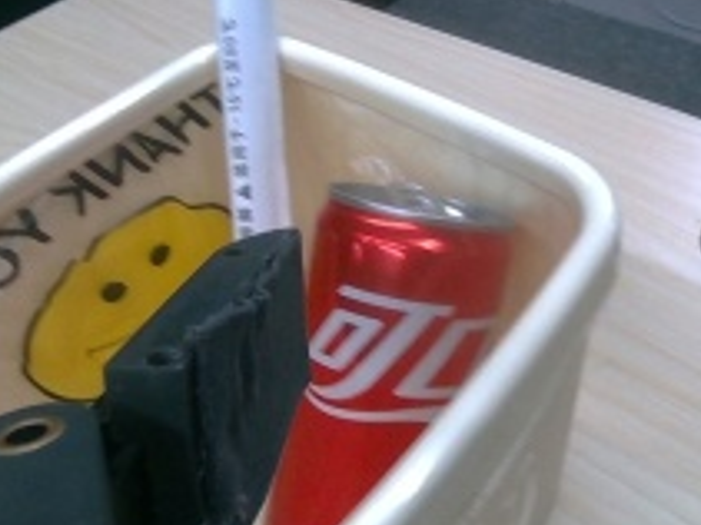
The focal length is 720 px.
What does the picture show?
A red can and a white stick-like item with printed marks are in a cream tub on a light wood-look surface, with dark gripper parts in front.

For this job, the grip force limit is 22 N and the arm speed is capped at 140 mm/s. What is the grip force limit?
The grip force limit is 22 N.

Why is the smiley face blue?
The smiley face is actually yellow, not blue.

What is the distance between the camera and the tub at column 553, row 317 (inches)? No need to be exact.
6 inches

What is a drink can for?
It is normally used to hold a beverage.

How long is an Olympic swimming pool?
An Olympic swimming pool is 50 metres long.

